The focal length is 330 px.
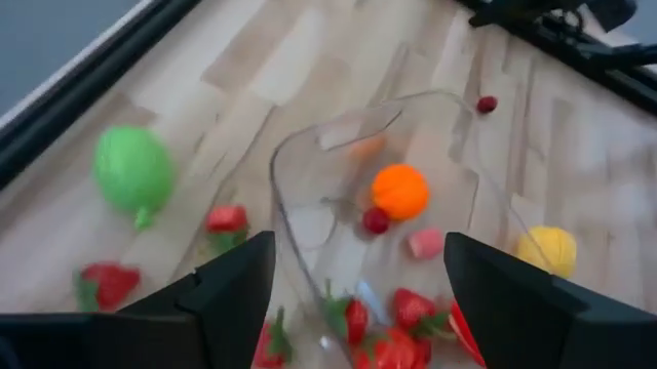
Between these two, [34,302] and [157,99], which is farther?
[157,99]

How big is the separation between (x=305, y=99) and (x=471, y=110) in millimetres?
212

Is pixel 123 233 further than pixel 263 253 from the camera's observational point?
Yes

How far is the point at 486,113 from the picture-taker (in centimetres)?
41.6

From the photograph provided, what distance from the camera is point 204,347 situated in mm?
60

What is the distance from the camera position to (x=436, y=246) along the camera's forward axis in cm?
29.5

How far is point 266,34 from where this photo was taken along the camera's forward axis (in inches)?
14.36

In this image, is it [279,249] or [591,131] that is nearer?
[279,249]

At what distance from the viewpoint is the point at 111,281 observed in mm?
213

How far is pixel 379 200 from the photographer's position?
0.29 metres

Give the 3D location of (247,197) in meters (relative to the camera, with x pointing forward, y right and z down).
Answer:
(0.286, -0.072, 0.008)

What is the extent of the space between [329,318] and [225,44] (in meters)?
0.28

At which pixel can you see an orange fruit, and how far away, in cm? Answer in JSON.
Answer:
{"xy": [399, 192], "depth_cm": 28.8}

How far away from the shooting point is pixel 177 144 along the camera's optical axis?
287 mm

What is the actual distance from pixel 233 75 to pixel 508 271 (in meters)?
0.32

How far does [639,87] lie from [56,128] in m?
0.74

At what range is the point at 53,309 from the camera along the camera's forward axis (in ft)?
0.71

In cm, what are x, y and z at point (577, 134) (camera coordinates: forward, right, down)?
(45.2, 33.8, -7.3)
